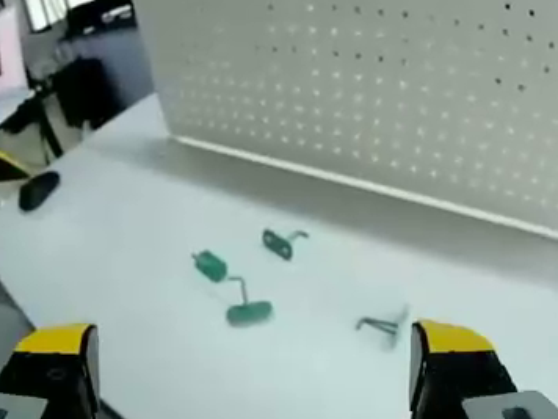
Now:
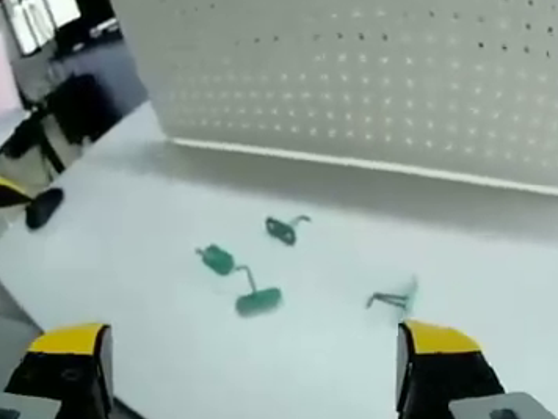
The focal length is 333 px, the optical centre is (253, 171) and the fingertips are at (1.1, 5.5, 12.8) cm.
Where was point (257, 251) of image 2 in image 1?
[253, 263]
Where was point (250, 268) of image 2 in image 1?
[244, 278]
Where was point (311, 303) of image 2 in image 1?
[302, 320]
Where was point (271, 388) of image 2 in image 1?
[258, 402]
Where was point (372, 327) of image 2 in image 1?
[363, 349]
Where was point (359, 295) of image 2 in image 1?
[350, 317]
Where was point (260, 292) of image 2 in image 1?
[252, 304]
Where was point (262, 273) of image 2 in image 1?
[255, 285]
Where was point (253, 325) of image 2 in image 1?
[243, 337]
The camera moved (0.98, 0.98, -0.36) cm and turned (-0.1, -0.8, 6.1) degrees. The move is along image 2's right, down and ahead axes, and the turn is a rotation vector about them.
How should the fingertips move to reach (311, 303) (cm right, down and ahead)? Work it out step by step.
Match in image 1: (302, 320)
Lens distortion: too large to triangulate
Depth by eye ≈ 29.6 cm
Right of the camera ≈ 5.4 cm
Down from the camera ≈ 12.5 cm
Offset = (right, down, depth) − fingertips = (5.4, 12.5, 29.6) − (1.1, 5.5, 12.8) = (4.3, 7.0, 16.8) cm
Between the fingers? no
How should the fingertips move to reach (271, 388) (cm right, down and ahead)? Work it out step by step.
Match in image 1: (258, 402)
Lens distortion: too large to triangulate
Depth by eye ≈ 23.7 cm
Right of the camera ≈ 1.5 cm
Down from the camera ≈ 18.2 cm
Offset = (right, down, depth) − fingertips = (1.5, 18.2, 23.7) − (1.1, 5.5, 12.8) = (0.4, 12.7, 10.9) cm
Between the fingers? no
